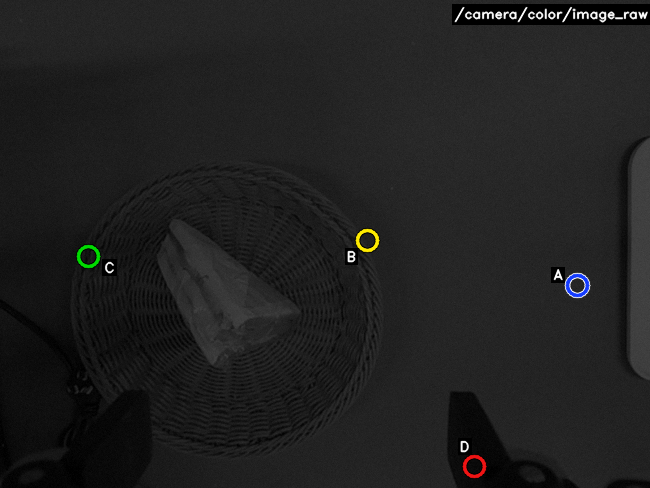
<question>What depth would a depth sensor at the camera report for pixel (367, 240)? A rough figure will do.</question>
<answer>~52 cm</answer>
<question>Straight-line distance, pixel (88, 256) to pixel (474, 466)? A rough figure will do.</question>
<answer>~44 cm</answer>
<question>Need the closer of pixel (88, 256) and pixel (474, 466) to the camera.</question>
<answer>pixel (474, 466)</answer>
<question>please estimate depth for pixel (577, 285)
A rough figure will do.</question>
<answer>~53 cm</answer>
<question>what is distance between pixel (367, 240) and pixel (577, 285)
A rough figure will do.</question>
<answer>~23 cm</answer>
